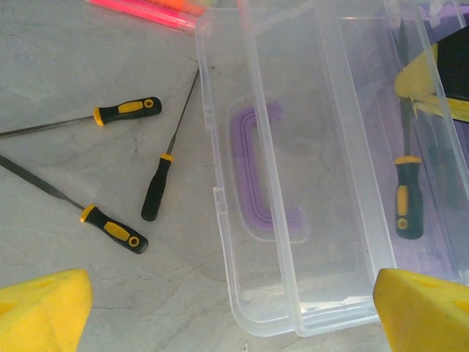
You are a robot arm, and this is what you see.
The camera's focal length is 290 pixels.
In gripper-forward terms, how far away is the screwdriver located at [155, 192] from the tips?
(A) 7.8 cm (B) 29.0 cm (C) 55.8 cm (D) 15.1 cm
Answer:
(D) 15.1 cm
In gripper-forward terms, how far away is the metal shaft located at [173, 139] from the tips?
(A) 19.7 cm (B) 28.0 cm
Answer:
(A) 19.7 cm
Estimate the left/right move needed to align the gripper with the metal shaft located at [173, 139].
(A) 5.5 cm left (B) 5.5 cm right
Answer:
(A) 5.5 cm left
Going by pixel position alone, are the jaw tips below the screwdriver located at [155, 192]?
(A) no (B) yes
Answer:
(B) yes
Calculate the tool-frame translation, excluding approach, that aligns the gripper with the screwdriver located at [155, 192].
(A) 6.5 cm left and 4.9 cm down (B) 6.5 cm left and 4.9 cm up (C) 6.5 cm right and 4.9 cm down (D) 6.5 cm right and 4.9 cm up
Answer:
(A) 6.5 cm left and 4.9 cm down
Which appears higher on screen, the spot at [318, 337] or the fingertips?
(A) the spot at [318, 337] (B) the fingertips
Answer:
(B) the fingertips
